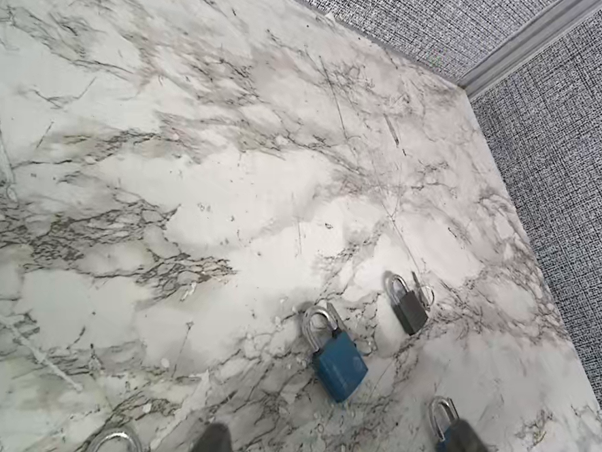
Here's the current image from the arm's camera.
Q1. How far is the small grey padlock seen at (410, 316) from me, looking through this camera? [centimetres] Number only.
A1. 41.7

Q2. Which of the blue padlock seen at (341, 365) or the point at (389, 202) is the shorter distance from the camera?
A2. blue padlock seen at (341, 365)

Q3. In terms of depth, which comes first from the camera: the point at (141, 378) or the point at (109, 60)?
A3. point at (141, 378)

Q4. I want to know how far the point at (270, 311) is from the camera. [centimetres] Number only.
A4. 33.4

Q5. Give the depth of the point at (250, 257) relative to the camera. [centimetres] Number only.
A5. 34.1

